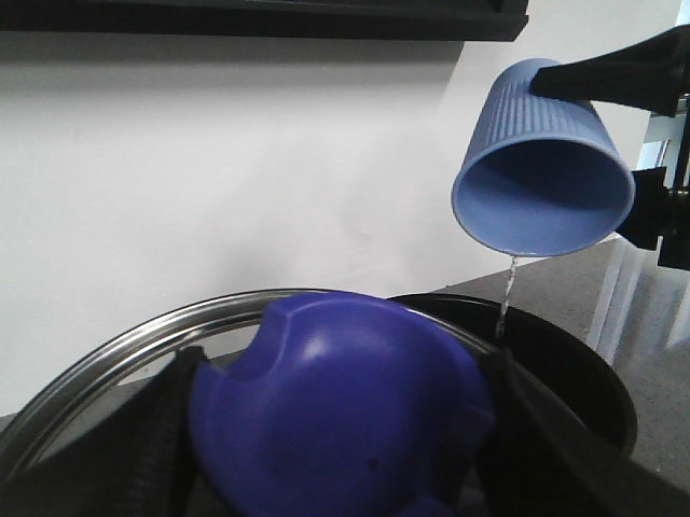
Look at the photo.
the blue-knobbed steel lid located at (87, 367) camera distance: 16 centimetres
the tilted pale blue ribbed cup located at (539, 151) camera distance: 32 centimetres
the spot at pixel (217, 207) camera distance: 47 centimetres
